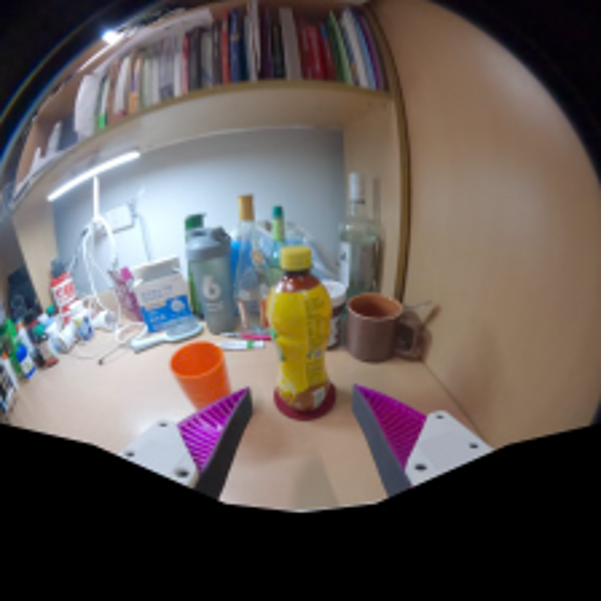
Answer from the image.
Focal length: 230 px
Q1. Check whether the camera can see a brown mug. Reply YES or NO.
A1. YES

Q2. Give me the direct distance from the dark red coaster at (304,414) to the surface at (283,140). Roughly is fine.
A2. Best guess: 67 cm.

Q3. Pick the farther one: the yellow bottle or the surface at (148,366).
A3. The surface at (148,366) is the more distant one.

